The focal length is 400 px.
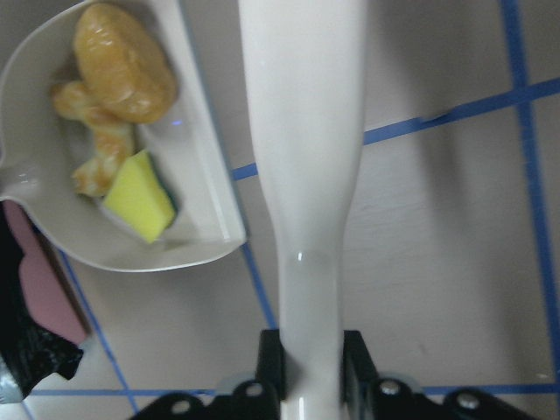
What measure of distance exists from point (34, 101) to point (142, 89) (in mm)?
117

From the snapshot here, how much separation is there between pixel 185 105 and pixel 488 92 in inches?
9.11

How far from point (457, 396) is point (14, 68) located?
0.387 metres

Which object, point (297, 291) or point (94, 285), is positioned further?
point (94, 285)

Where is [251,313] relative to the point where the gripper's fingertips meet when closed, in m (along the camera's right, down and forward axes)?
(-0.044, 0.046, 0.244)

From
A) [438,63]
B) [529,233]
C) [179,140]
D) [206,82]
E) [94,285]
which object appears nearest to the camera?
[438,63]

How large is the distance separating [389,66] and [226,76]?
125 mm

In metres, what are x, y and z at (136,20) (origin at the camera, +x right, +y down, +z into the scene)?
(-0.119, -0.150, 0.324)

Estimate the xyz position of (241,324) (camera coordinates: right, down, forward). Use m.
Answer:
(-0.045, 0.119, 0.412)

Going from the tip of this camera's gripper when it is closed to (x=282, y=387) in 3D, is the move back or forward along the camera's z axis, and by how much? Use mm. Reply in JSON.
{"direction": "back", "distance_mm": 31}

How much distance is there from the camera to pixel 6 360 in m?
0.405

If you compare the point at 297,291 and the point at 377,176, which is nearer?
the point at 297,291

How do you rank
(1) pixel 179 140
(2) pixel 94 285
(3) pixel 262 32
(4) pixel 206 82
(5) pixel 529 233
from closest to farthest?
(3) pixel 262 32 → (5) pixel 529 233 → (4) pixel 206 82 → (1) pixel 179 140 → (2) pixel 94 285

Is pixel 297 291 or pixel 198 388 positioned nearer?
pixel 297 291

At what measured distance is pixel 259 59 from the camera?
0.408ft

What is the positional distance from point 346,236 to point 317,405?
0.213 metres

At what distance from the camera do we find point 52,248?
1.481 ft

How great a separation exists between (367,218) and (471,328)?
0.125 m

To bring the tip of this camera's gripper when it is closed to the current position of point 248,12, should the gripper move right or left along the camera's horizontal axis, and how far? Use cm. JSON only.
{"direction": "left", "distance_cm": 2.2}

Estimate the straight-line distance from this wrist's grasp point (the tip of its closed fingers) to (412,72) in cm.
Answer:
20.8

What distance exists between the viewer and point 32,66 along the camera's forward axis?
1.111 feet

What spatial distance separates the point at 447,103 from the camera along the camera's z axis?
0.278 metres

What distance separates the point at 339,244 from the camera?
0.137 metres

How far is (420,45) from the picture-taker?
270 millimetres

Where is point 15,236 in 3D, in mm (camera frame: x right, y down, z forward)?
(-286, 31, 427)

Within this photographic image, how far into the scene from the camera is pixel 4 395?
1.369 feet

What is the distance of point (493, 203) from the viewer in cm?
29.3
